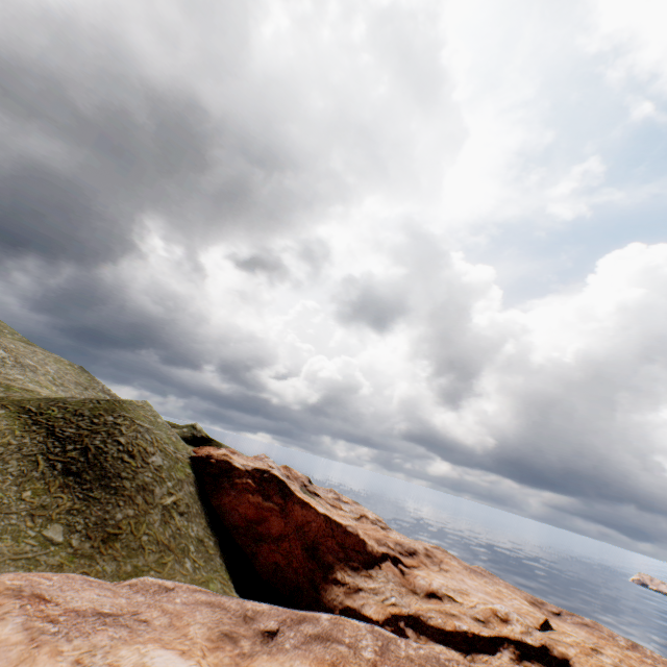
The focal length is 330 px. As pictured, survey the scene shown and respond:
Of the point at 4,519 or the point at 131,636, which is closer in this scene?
the point at 131,636

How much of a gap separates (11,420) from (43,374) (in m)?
29.6

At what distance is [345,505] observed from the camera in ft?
188

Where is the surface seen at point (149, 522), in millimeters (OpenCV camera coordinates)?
(-14892, 15314, 27000)

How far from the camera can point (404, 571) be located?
132ft

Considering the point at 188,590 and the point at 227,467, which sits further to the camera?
the point at 227,467

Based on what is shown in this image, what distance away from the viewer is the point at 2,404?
104 feet

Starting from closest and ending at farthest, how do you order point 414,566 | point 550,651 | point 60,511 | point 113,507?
point 60,511 < point 113,507 < point 550,651 < point 414,566

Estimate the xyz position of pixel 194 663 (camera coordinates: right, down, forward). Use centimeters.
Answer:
(-671, 1592, 1609)

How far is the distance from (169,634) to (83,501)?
43.6 ft

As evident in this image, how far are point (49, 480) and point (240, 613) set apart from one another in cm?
1743

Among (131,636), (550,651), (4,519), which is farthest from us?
(550,651)

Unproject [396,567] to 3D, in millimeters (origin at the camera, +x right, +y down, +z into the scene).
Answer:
(7580, 28128, 40094)

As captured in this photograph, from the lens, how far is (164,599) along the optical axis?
65.7 feet

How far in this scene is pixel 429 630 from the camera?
30.7m

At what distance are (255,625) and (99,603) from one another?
29.9ft

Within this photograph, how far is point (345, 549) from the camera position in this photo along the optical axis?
123ft

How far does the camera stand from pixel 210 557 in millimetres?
29062

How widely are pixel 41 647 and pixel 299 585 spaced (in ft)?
74.7

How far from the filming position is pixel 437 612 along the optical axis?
107 ft

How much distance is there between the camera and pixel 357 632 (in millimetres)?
22281

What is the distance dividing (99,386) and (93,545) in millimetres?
51093

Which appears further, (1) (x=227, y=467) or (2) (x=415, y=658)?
(1) (x=227, y=467)
